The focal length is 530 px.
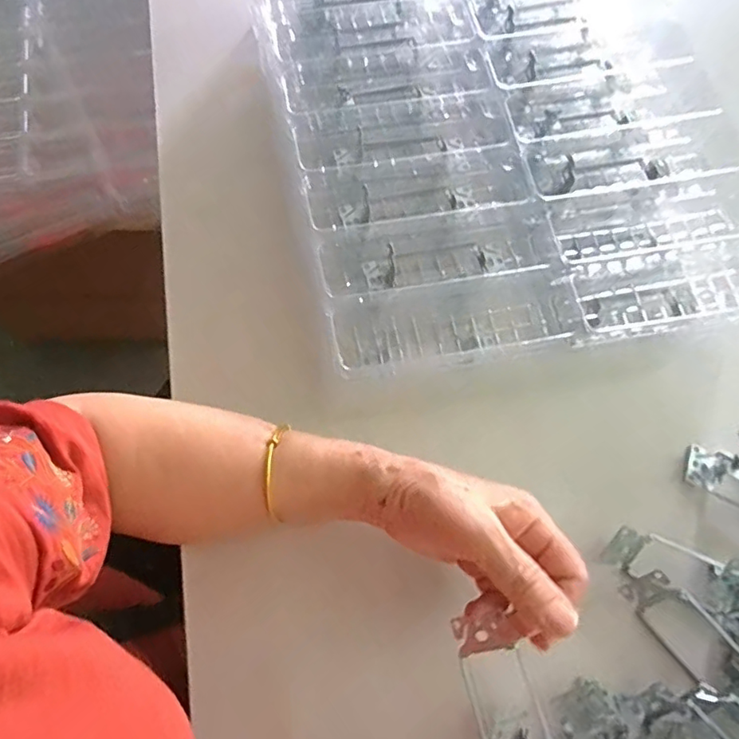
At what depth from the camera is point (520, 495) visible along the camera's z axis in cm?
34.6

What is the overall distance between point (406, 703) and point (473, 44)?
1.700 feet

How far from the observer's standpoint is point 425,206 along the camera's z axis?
0.419 m

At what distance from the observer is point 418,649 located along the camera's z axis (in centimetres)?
39.5

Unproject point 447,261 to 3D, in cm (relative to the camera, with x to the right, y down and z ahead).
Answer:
(5.8, -8.4, 41.6)

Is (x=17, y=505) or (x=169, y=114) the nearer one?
(x=17, y=505)

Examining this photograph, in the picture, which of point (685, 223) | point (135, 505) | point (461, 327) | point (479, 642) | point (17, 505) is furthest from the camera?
point (685, 223)

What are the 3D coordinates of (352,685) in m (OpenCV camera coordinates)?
(-0.014, 0.225, 0.388)

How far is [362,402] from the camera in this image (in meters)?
0.414

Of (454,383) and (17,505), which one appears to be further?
(454,383)

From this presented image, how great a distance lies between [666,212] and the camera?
1.467 ft

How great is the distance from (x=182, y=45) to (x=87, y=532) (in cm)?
49.5

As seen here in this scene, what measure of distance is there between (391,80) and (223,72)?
0.180m

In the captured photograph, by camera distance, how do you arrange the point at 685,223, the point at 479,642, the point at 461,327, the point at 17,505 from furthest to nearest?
the point at 685,223, the point at 461,327, the point at 479,642, the point at 17,505

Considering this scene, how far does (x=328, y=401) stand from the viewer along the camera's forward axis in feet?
1.357

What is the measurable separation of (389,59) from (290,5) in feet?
0.347

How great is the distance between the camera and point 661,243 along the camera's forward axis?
0.438m

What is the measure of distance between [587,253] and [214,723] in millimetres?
430

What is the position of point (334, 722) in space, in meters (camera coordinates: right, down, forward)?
(-0.026, 0.245, 0.378)

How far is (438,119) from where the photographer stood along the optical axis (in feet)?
1.461

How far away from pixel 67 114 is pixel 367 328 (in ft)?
1.598

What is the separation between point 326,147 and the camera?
427 mm

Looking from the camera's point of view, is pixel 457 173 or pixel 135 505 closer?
pixel 135 505
